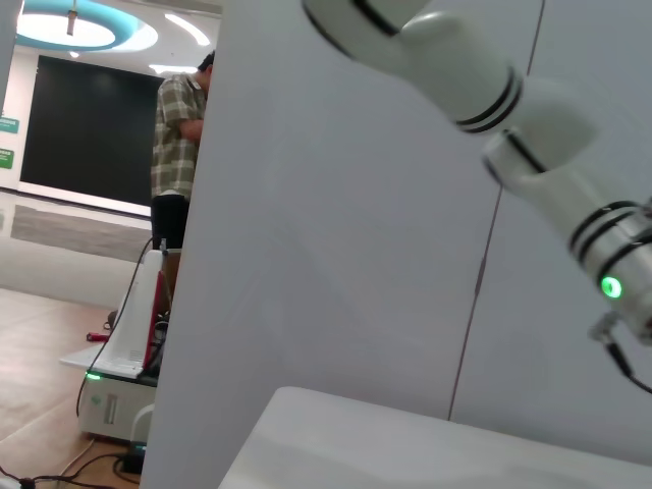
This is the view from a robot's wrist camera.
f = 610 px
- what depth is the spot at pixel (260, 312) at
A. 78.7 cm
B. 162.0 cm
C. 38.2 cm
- A
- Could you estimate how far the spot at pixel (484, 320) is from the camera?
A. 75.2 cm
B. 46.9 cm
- A
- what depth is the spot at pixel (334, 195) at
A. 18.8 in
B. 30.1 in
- B
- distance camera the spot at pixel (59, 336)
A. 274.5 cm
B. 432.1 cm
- A
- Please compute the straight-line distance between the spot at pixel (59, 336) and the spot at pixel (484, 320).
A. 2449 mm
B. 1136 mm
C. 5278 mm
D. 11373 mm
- A
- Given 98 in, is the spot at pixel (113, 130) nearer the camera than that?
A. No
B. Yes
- A
